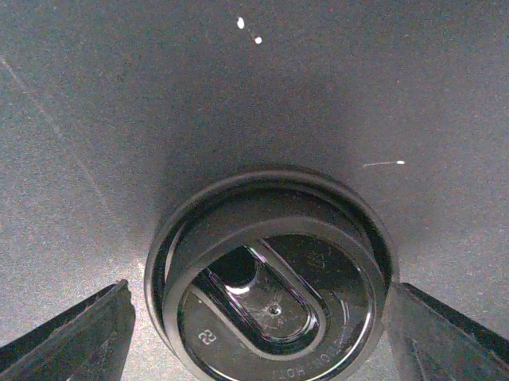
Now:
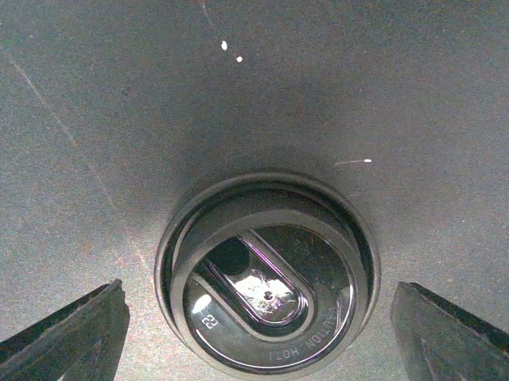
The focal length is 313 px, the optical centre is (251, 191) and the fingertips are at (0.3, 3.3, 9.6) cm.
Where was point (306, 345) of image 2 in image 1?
[313, 364]
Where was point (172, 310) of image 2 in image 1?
[165, 326]
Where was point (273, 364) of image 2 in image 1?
out of view
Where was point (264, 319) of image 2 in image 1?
[268, 335]
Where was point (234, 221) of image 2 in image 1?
[240, 230]
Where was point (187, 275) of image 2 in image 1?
[183, 288]
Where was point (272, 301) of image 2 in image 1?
[278, 316]
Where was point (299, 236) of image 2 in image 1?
[314, 247]
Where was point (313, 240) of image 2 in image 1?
[330, 251]
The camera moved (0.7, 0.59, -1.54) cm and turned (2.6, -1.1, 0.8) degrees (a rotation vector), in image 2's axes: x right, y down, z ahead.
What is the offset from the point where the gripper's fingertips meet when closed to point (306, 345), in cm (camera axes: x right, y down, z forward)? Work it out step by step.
Same point in image 1: (313, 364)
Lens distortion: small
With the camera's turn undone = (313, 364) rotated by (-2.6, 1.1, -0.8) degrees = (324, 383)
Shift in y = 383 - 345 = 38 px
Pixels from centre = 383 - 191 = 192 px
Depth = (focal length × move down - pixels from centre × move ahead) / shift = (313 × 0.59 - 192 × (-1.54)) / 38 = (184.67 - (-295.68)) / 38 = 480.35 / 38 = 12.6 cm
Right of the camera = (x - centre x) × depth / focal length = (306 - 251) × 12.6 / 313 = 2.2 cm
Down from the camera = (y - centre y) × depth / focal length = (345 - 191) × 12.6 / 313 = 6.2 cm
Offset = (right, down, depth) - fingertips = (2.2, 6.2, 12.6) - (0.3, 3.3, 9.6) = (1.9, 2.9, 3.0) cm
Between the fingers? no
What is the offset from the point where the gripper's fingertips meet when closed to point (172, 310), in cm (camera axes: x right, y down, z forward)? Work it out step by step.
Same point in image 1: (165, 326)
Lens distortion: small
With the camera's turn undone = (165, 326) rotated by (-2.6, 1.1, -0.8) degrees = (172, 344)
Shift in y = 344 - 310 = 34 px
Pixels from centre = 344 - 191 = 153 px
Depth = (focal length × move down - pixels from centre × move ahead) / shift = (313 × 0.59 - 153 × (-1.54)) / 34 = (184.67 - (-235.62)) / 34 = 420.29 / 34 = 12.4 cm
Right of the camera = (x - centre x) × depth / focal length = (172 - 251) × 12.4 / 313 = -3.1 cm
Down from the camera = (y - centre y) × depth / focal length = (310 - 191) × 12.4 / 313 = 4.7 cm
Offset = (right, down, depth) - fingertips = (-3.1, 4.7, 12.4) - (0.3, 3.3, 9.6) = (-3.4, 1.4, 2.8) cm
Between the fingers? no
